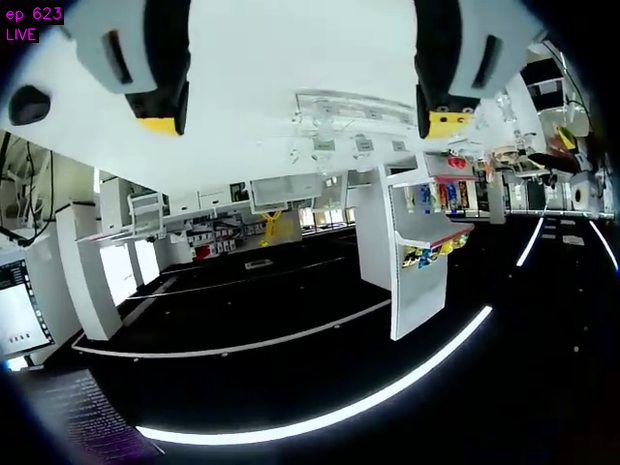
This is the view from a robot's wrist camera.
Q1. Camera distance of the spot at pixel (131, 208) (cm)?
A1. Approximately 188 cm

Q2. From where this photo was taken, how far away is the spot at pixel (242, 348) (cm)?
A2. Approximately 250 cm

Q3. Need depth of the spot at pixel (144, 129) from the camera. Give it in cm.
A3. Approximately 29 cm

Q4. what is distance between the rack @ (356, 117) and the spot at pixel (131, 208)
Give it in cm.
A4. Approximately 269 cm

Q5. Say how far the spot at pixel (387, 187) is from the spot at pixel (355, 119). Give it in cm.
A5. Approximately 97 cm

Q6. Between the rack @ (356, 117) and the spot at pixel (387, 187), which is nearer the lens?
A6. The rack @ (356, 117)

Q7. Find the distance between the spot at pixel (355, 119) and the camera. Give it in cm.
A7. Approximately 39 cm

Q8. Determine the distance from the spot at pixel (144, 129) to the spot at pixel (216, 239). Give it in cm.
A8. Approximately 589 cm

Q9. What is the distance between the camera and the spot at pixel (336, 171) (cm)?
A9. Approximately 174 cm

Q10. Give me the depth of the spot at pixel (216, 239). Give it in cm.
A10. Approximately 573 cm

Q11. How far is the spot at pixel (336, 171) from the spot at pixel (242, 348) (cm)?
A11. Approximately 260 cm

